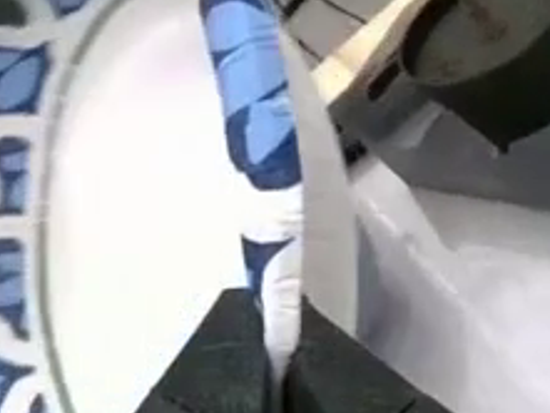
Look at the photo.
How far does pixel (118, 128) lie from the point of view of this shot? 18.8 cm.
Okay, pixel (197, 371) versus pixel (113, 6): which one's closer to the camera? Pixel (197, 371).
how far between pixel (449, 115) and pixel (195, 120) 44.5 cm.
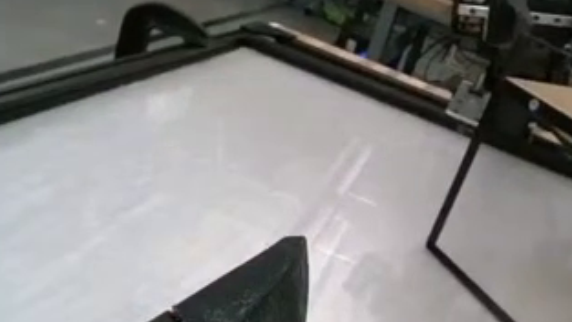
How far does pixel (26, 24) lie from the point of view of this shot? 289.1 cm.
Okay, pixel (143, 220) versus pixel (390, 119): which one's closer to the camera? Pixel (143, 220).
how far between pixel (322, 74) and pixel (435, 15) 125.6 cm.
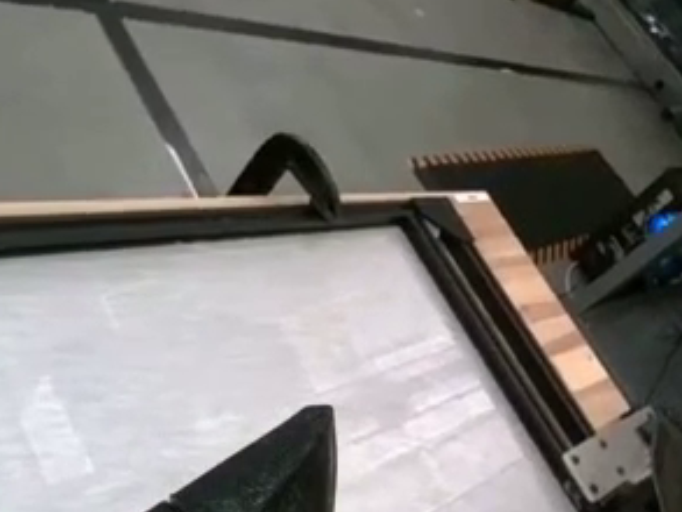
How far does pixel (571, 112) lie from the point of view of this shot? 379.7 cm.
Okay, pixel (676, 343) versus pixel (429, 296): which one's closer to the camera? Pixel (429, 296).
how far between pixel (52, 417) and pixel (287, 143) 34.0 cm.
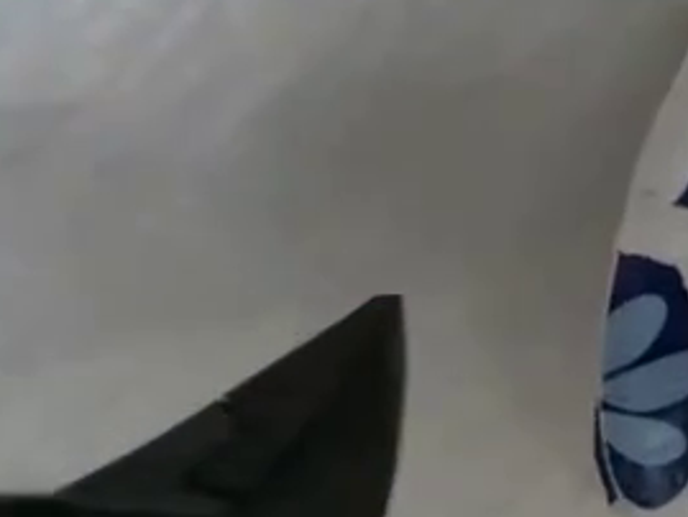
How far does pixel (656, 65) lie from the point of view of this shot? 13.1 cm.
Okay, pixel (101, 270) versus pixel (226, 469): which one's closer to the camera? Pixel (226, 469).
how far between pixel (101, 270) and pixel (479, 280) 5.8 cm.
